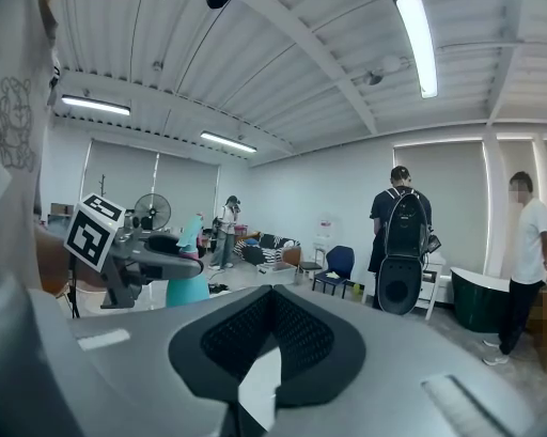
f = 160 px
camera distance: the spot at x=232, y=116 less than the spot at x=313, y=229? yes
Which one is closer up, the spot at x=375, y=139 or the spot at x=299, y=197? the spot at x=375, y=139
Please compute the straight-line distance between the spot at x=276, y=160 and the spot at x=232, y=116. 6.0 ft
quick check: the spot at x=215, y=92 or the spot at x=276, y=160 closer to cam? the spot at x=215, y=92
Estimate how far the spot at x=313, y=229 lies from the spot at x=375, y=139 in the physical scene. 6.8 ft
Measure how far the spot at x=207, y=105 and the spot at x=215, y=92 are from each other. 1.2 ft
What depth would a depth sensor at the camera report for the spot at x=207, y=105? 6.9 ft
